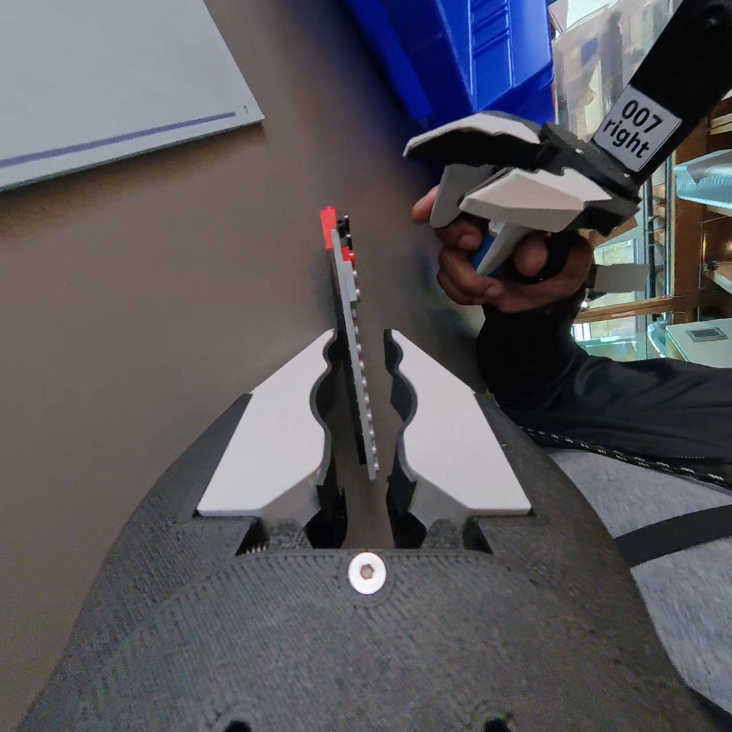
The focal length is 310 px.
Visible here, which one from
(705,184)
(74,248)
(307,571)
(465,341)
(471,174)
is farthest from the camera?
(705,184)

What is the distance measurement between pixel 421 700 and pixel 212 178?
14.1 centimetres

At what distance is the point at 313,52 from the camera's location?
0.526 feet

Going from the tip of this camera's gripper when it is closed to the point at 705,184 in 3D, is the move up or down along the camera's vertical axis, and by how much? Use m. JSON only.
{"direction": "up", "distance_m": 2.324}

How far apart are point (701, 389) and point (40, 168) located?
0.448 meters

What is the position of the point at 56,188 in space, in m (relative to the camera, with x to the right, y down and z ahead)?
(-0.074, -0.042, 0.073)

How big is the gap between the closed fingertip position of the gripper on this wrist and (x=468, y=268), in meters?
0.125

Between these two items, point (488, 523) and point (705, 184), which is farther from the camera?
point (705, 184)

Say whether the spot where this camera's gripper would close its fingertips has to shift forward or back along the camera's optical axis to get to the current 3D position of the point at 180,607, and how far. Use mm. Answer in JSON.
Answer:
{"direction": "back", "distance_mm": 106}

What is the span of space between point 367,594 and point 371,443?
8.7 cm

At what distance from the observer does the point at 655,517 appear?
21.9 centimetres

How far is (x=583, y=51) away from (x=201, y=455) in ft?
5.949

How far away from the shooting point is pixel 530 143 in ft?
0.549

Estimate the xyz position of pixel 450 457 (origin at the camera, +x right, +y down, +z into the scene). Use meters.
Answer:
(0.020, 0.022, 0.075)

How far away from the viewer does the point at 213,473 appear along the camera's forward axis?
7.1cm

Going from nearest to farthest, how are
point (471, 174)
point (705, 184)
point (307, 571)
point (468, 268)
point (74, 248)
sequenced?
point (307, 571), point (74, 248), point (471, 174), point (468, 268), point (705, 184)

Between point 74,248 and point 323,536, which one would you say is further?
point 323,536

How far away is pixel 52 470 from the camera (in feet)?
0.225

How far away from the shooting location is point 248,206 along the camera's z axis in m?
0.119

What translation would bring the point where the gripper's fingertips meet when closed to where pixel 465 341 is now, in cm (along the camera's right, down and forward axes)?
(11.2, -1.2, 19.4)

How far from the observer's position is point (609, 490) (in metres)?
0.249

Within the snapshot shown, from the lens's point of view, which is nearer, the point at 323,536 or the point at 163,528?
the point at 163,528

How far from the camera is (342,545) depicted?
5.82 inches

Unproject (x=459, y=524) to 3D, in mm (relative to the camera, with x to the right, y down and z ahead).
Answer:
(19, 33, 64)

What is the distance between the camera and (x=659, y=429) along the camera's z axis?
26.9 cm

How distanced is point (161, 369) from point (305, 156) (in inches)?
4.80

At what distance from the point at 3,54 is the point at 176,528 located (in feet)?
0.355
